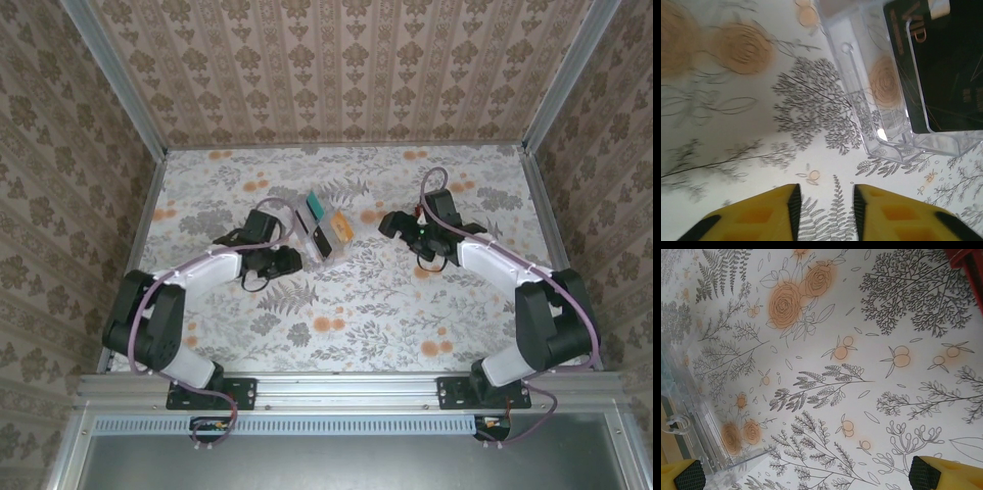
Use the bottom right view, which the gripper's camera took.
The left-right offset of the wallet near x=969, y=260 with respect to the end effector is 3.5 inches to the right.
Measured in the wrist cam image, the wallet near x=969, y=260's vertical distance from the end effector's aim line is 3.2 inches up.
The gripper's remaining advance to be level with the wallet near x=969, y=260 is 2.5 inches.
